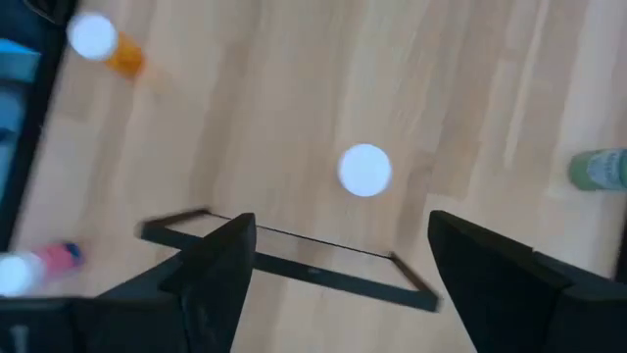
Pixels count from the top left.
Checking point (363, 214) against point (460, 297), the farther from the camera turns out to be point (363, 214).
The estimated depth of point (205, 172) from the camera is thirty-nine centimetres.
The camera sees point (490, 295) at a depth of eight centimetres.
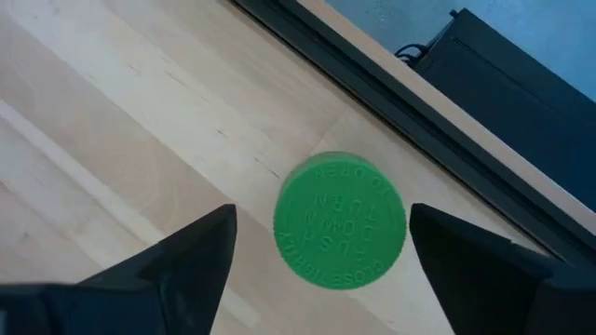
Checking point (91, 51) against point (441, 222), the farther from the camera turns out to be point (91, 51).
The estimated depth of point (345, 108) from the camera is nineteen centimetres.
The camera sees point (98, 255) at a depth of twenty centimetres.
